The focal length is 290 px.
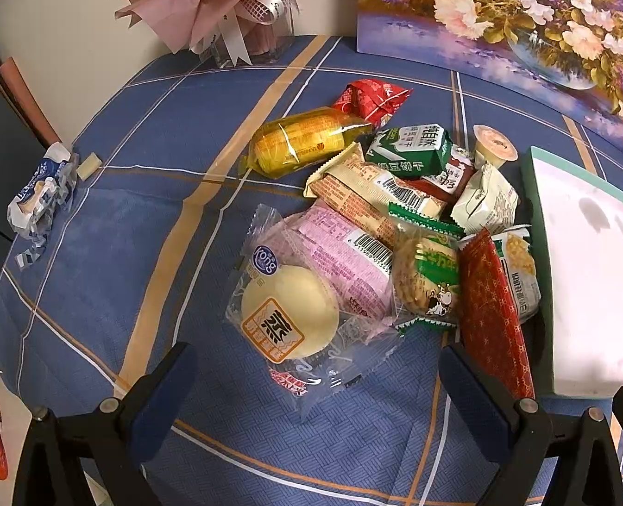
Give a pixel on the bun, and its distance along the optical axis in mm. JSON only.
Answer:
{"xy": [290, 311], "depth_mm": 143}

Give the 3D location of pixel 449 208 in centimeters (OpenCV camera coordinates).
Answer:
(10.5, -3.5, 19.7)

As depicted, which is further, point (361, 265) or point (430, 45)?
point (430, 45)

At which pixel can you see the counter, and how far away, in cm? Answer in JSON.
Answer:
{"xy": [133, 246], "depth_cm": 23.4}

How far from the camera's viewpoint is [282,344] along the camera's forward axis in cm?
14.1

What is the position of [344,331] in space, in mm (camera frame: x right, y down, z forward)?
(18, 43, 151)

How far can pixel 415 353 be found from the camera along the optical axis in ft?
0.556

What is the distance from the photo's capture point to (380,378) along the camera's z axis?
16.5 cm

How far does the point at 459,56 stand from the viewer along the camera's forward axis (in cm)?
30.3

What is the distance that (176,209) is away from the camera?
0.246 m

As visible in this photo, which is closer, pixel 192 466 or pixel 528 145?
pixel 192 466

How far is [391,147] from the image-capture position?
0.205 m

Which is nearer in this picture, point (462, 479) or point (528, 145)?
point (462, 479)

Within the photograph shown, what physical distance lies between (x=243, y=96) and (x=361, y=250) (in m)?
0.280

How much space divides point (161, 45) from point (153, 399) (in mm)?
733

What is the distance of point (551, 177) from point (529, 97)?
0.648 feet

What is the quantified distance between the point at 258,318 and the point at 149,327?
0.116m

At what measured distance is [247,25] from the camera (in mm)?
283

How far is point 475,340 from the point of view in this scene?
14.6cm
